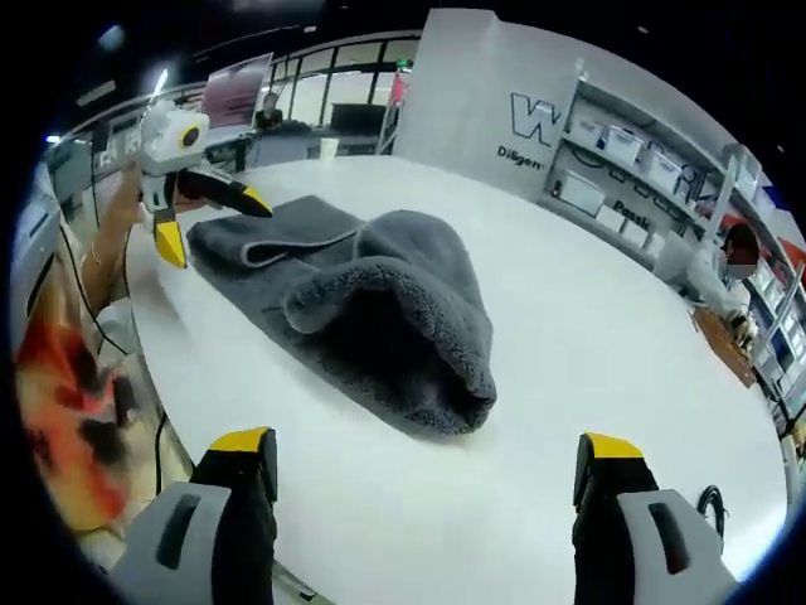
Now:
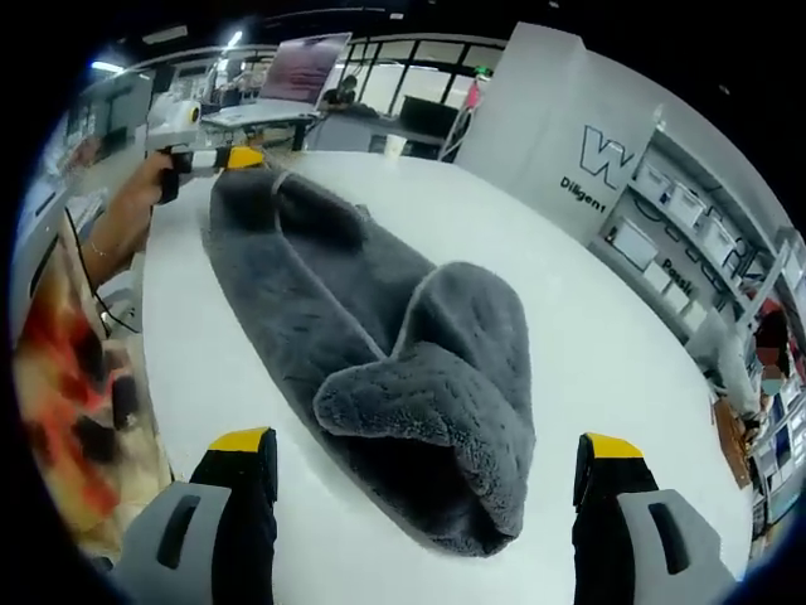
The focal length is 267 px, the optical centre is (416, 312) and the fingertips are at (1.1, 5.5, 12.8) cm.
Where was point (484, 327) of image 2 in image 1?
[423, 251]
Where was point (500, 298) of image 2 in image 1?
[435, 231]
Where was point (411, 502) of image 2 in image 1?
[380, 379]
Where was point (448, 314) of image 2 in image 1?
[388, 242]
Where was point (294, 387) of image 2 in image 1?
[269, 317]
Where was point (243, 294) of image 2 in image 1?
[217, 270]
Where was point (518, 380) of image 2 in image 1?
[466, 287]
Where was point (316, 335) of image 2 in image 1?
[283, 278]
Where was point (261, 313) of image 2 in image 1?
[234, 277]
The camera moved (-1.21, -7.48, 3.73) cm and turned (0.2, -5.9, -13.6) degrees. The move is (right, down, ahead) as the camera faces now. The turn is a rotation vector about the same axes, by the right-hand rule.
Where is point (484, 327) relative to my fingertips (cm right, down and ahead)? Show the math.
Match in image 1: (423, 251)
Lens distortion: small
With the camera's turn undone = (423, 251) rotated by (-0.2, 5.9, 13.6) degrees = (465, 258)
Disparity in y = 258 − 327 = -69 px
Pixels from centre = 258 − 312 = -54 px
Depth = (focal length × move down − pixels from centre × move ahead) / disparity = (267 × (-7.48) − (-54) × 3.73) / (-69) = (-1997.16 − (-201.42)) / (-69) = -1795.74 / (-69) = 26.0 cm
Right of the camera ≈ 6.8 cm
Down from the camera ≈ 1.5 cm
From the fingertips = (right, down, depth) − fingertips = (6.8, 1.5, 26.0) − (1.1, 5.5, 12.8) = (5.7, -4.0, 13.2) cm
Would the fingertips close on that exact spot? no
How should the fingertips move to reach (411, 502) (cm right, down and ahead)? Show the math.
Match in image 1: (380, 379)
Lens distortion: too large to triangulate
Depth by eye ≈ 13.6 cm
Right of the camera ≈ -0.3 cm
Down from the camera ≈ 11.9 cm
From the fingertips = (right, down, depth) − fingertips = (-0.3, 11.9, 13.6) − (1.1, 5.5, 12.8) = (-1.4, 6.4, 0.8) cm
Would the fingertips close on that exact spot? no
